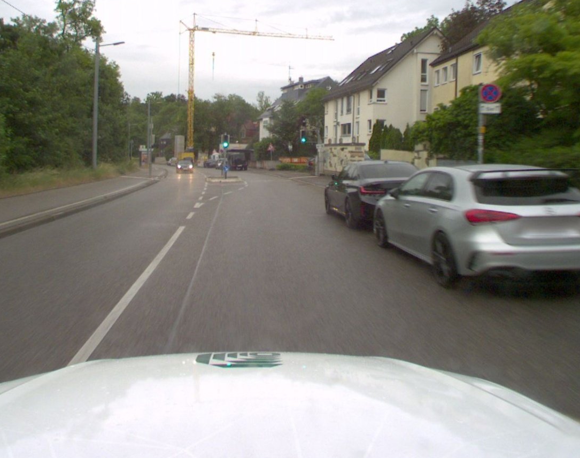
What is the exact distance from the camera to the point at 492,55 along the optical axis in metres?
15.6

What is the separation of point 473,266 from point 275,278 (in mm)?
2235

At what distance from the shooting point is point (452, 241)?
6.07 m

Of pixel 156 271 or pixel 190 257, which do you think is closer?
pixel 156 271

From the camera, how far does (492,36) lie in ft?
51.8

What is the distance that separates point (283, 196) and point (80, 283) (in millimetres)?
13750

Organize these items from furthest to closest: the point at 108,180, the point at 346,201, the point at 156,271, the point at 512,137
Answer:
the point at 108,180 > the point at 512,137 > the point at 346,201 > the point at 156,271

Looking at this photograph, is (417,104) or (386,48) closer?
(417,104)

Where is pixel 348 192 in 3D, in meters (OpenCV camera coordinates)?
(1.13, -0.76, 10.64)

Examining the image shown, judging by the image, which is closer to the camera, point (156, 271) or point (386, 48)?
point (156, 271)

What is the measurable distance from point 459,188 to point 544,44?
38.0 ft

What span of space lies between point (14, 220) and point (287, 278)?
7.81 meters

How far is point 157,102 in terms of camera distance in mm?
66254

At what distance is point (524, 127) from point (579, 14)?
3287mm

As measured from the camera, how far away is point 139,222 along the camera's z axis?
12272 millimetres

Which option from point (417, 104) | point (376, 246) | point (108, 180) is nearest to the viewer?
point (376, 246)

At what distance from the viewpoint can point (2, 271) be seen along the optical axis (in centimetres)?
686

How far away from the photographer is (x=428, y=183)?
7.32 m

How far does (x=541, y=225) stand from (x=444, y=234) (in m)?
1.00

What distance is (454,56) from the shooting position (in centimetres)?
3388

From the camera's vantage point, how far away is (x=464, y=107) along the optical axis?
16.2 meters

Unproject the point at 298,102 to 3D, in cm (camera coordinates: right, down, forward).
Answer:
(96, -1761, 7196)

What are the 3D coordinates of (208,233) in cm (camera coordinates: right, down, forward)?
(-169, 7, 1048)
